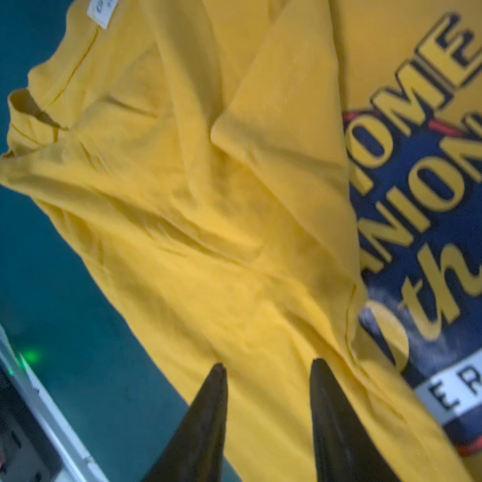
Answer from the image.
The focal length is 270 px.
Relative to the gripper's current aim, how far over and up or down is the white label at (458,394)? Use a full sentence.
Pointing the fingers straight at the white label at (458,394) calls for a shift of 89 mm to the right and 29 mm down.
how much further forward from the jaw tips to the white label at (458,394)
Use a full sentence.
The along-axis distance from the fingertips to the white label at (458,394) works out to 13 mm.
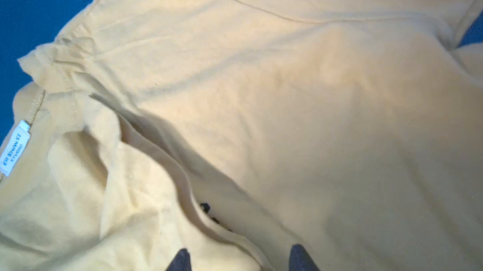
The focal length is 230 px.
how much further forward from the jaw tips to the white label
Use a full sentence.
The along-axis distance from the fingertips to the white label works out to 112 mm.
